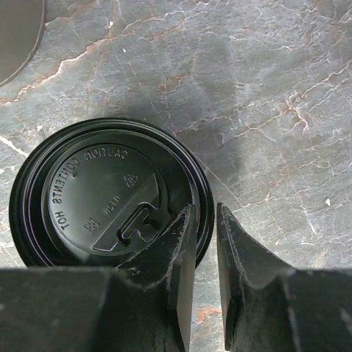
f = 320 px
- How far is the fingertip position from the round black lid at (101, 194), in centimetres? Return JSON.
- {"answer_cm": 5.3}
